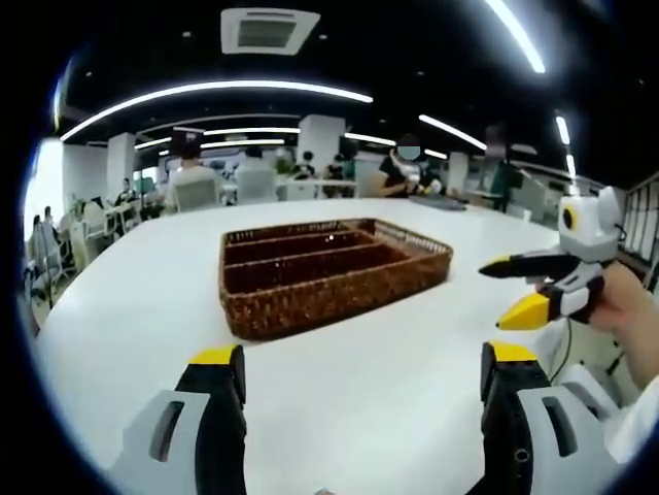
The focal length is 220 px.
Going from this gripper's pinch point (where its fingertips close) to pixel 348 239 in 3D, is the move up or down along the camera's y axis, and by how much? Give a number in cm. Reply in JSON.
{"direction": "up", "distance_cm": 7.7}

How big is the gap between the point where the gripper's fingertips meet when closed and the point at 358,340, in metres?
0.091

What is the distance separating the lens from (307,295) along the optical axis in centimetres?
21.2

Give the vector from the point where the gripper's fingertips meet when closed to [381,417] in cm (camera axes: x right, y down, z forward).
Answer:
(2.4, 6.9, 0.3)

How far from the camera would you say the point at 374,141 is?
4.088 metres

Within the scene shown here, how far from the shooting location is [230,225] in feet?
1.985

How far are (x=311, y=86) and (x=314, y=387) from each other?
325.7 centimetres

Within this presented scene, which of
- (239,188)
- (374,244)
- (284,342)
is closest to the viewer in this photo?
(284,342)

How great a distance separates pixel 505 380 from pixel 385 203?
3.812ft

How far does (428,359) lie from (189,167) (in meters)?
2.169

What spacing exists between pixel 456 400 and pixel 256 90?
422.7 centimetres

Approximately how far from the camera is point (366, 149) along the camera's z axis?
4.118 m

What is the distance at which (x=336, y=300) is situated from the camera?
0.233 metres

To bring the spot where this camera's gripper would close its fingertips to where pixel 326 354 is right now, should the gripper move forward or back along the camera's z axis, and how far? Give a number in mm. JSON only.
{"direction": "forward", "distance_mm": 63}

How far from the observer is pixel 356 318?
243mm

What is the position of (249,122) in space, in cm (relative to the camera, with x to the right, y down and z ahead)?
(-215.7, -277.0, 361.6)

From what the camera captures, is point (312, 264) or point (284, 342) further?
point (312, 264)

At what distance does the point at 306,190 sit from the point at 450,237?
2.299 meters

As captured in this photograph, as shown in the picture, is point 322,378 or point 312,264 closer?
point 322,378

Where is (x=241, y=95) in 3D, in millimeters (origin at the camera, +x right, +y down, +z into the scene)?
(-1981, -2833, 2760)

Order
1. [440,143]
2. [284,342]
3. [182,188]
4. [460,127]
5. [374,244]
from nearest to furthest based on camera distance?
[284,342]
[374,244]
[182,188]
[460,127]
[440,143]

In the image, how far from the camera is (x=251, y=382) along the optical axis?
0.475ft

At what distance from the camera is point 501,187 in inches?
56.19

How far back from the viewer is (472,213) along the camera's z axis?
1150mm

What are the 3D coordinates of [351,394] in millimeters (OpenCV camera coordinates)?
(0, 110, 147)

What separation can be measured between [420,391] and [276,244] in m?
0.294
